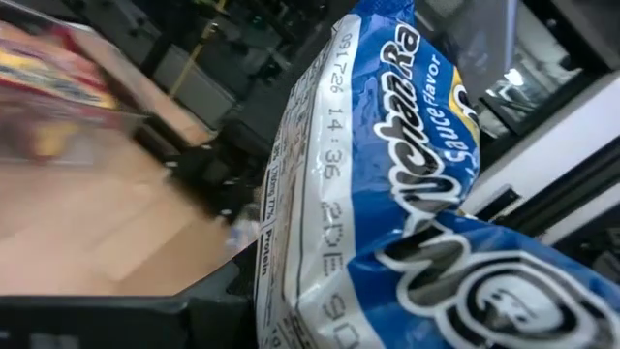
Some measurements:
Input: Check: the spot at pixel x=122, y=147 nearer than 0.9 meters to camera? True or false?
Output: True
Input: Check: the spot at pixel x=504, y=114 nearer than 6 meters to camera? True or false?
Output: True
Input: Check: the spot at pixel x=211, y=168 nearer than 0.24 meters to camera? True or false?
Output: False
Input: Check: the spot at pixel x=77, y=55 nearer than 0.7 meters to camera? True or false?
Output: True
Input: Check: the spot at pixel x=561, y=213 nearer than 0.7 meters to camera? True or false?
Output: True
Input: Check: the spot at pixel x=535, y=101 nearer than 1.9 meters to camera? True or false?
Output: False
